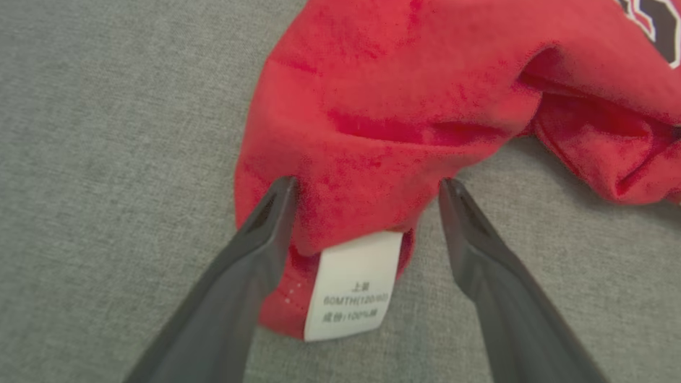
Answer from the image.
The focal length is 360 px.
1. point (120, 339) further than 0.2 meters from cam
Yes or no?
No.
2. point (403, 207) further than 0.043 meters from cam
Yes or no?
Yes.
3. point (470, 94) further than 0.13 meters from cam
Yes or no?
No.
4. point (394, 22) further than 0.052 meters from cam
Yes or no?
Yes.
